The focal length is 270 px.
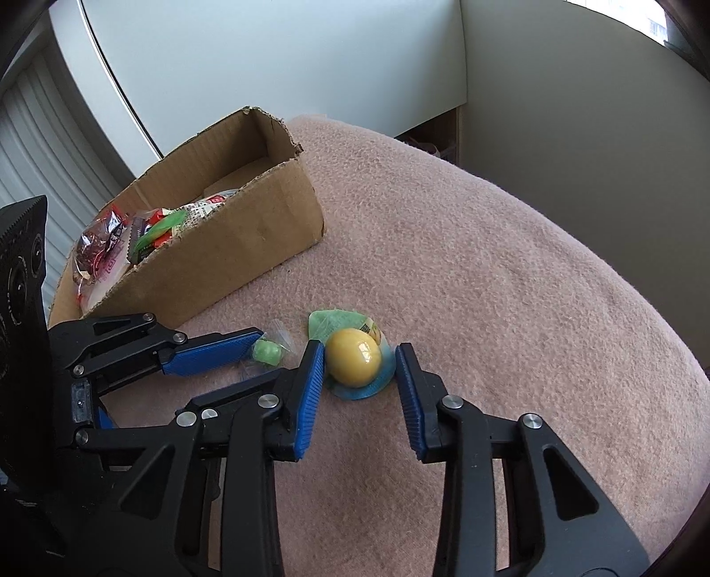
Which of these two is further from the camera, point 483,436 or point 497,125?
point 497,125

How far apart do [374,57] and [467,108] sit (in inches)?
12.87

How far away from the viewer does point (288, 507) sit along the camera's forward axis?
0.303 ft

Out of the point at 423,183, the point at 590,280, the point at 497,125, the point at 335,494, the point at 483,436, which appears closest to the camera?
the point at 483,436

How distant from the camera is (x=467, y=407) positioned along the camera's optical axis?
7.5cm

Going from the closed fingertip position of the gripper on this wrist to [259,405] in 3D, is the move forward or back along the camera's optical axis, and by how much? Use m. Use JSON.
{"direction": "back", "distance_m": 0.054}

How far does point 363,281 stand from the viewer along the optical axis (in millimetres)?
152

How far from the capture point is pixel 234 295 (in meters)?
0.167

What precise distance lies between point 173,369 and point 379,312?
0.366 feet

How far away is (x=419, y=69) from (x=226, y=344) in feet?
1.778

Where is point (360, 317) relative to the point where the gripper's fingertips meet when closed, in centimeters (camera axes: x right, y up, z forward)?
(0.1, 1.8, 0.9)

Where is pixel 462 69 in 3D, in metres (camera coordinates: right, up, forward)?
(0.239, 0.474, 0.447)

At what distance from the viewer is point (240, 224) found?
13.0 cm

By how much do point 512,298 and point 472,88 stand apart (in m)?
0.609

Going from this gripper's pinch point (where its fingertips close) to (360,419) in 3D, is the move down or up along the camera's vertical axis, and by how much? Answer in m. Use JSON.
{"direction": "down", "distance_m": 0.027}

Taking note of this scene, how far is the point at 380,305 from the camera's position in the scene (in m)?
0.142

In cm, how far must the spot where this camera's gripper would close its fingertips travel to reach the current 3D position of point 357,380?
1.6

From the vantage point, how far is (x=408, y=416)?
0.283ft

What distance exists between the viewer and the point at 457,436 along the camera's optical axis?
0.209 ft

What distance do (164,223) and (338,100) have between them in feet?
1.120

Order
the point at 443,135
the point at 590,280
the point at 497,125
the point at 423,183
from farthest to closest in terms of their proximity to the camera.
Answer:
1. the point at 443,135
2. the point at 497,125
3. the point at 423,183
4. the point at 590,280

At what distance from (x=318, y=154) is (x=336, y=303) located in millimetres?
161

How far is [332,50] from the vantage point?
0.953 ft

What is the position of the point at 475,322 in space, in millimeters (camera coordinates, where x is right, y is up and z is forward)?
(59, -21, 126)

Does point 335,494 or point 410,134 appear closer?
point 335,494

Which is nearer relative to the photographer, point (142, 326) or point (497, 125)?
point (142, 326)

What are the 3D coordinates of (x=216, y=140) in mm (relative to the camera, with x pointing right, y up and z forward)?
(-140, 140, 222)
